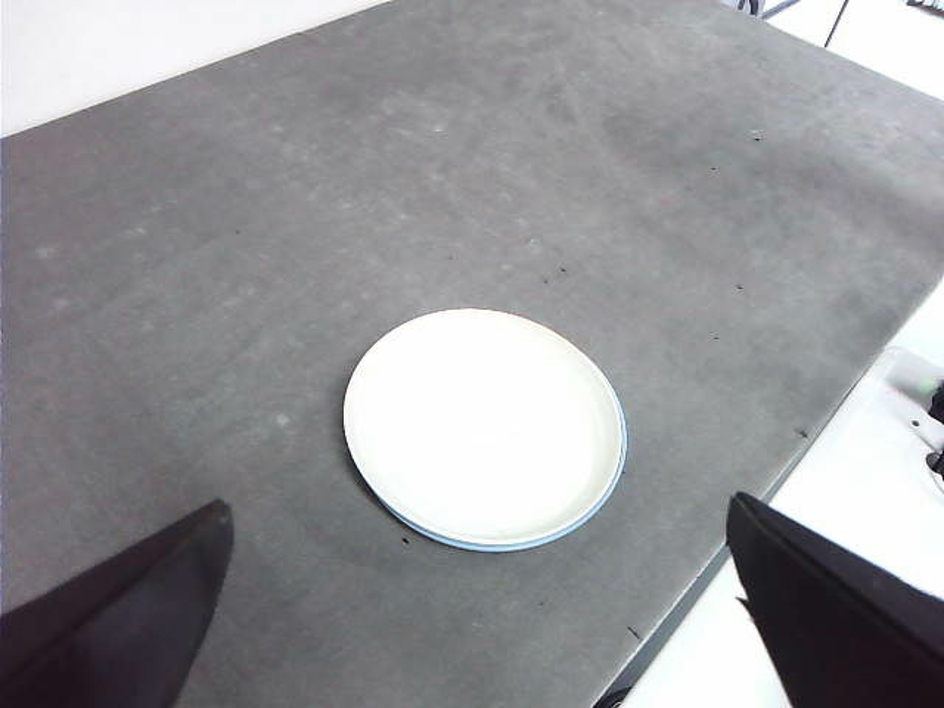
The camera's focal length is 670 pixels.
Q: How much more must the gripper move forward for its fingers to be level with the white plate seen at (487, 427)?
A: 35.3 centimeters
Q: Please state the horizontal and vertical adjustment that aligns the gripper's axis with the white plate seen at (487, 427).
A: right: 0.2 centimeters; down: 15.9 centimeters
